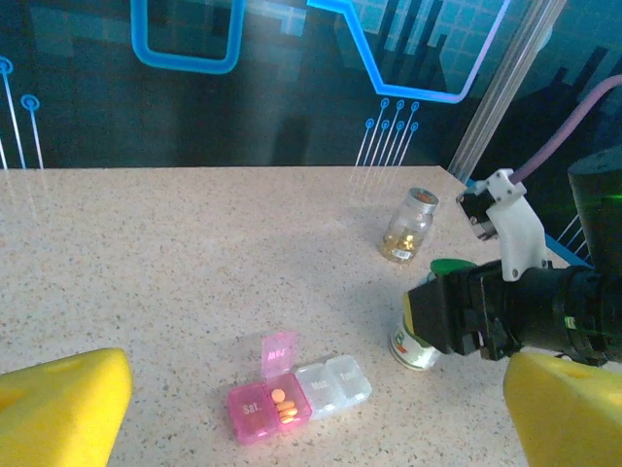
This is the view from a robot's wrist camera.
(1) Estimate the true distance between the blue edge strip @ (554, 245) and the green cap @ (441, 265).
Options: 480 millimeters | 728 millimeters | 316 millimeters
Solution: 480 millimeters
(2) Quick one: the blue edge strip or the green cap, which is farther out from the camera?
Options: the green cap | the blue edge strip
Solution: the blue edge strip
(3) How long is the bottle @ (411, 221) in reality?
Options: 145 millimeters | 209 millimeters | 70 millimeters | 101 millimeters
Solution: 101 millimeters
(4) will need to grip the bottle @ (411, 221), how wide is it
Options: 126 millimeters | 27 millimeters | 45 millimeters | 75 millimeters
Solution: 45 millimeters
